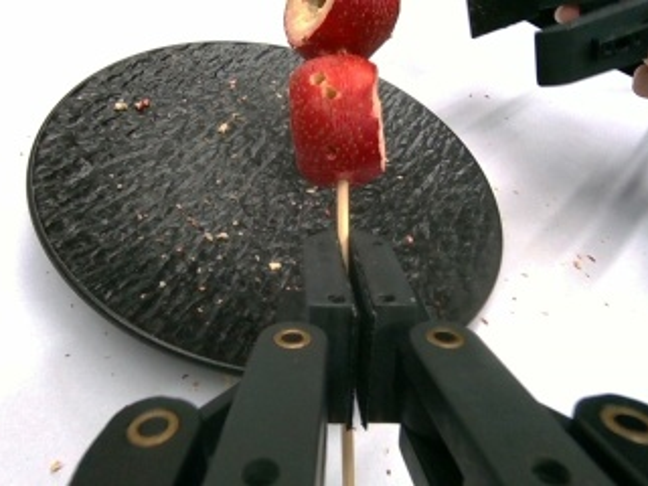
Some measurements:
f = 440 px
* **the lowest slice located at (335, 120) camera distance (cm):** 8.9
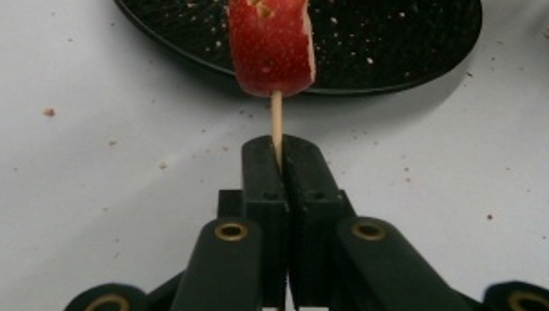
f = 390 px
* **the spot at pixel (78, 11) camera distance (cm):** 19.8
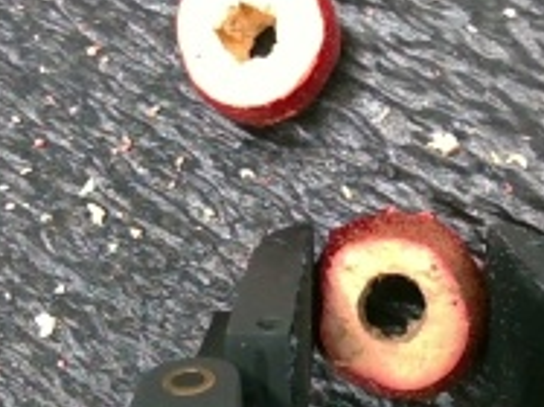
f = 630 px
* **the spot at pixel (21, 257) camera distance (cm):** 13.8
